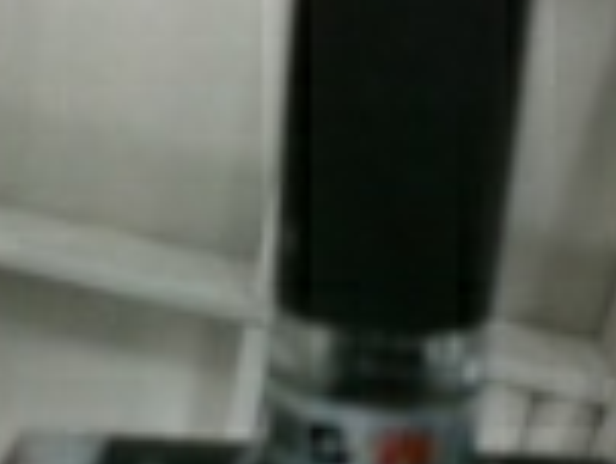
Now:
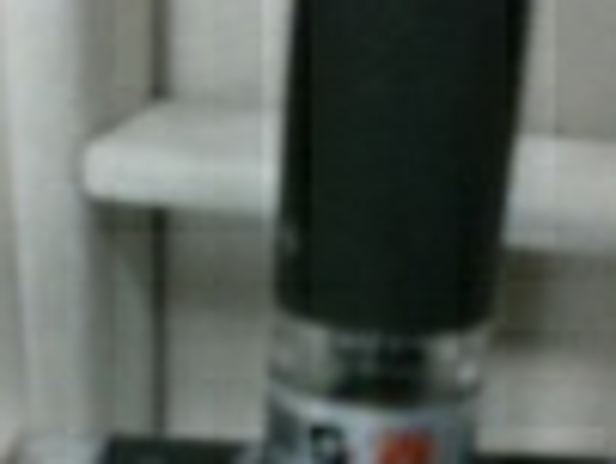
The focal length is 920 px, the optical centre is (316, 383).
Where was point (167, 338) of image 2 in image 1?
out of view
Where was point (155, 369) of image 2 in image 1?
out of view
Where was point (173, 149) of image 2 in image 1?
out of view
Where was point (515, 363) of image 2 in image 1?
[153, 364]
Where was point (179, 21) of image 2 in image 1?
out of view
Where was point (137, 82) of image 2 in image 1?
out of view
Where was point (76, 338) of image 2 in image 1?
out of view
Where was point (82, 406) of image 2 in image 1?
out of view
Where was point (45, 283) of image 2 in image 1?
out of view
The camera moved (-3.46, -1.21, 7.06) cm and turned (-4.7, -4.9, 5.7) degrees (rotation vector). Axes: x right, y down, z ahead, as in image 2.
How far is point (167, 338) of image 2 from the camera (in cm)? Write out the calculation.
Match in image 1: out of view, so can't triangulate
Depth ≈ 9.3 cm
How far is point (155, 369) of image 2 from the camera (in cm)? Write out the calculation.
Match in image 1: out of view, so can't triangulate
Depth ≈ 9.4 cm
